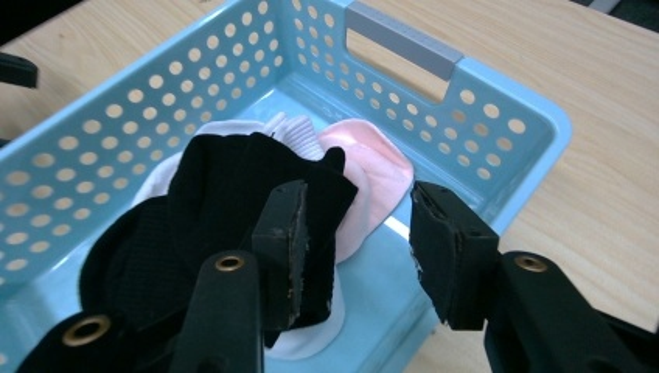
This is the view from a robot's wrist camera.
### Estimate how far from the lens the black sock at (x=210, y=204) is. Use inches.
Looks like 7.7 in.

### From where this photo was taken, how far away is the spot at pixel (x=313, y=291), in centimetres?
Roughly 15.3 cm.

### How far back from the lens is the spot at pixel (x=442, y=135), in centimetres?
The spot at pixel (x=442, y=135) sits about 21.9 cm away.

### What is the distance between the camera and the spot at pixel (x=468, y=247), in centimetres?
Depth: 7.2 cm.

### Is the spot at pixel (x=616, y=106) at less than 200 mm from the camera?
no

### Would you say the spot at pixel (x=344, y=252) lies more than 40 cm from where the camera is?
no

